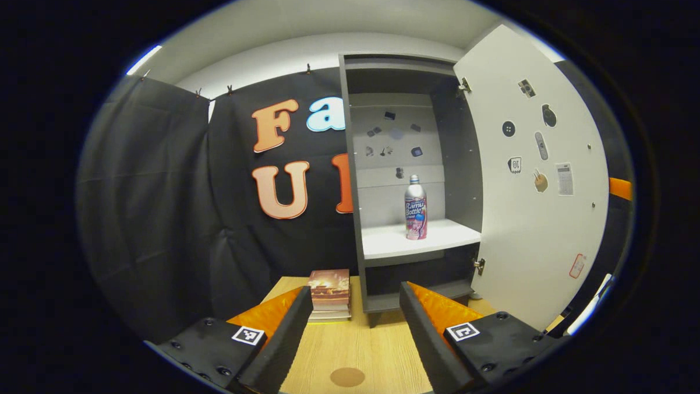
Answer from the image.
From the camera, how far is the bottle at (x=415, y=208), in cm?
About 48.7 centimetres
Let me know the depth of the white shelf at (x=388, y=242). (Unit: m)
About 0.511 metres
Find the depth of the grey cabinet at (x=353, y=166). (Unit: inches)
About 16.2 inches
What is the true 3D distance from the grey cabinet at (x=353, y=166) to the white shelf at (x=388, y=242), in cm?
About 26.6 centimetres
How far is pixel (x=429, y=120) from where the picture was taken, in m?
About 0.706 metres
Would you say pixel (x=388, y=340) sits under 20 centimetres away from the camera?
No
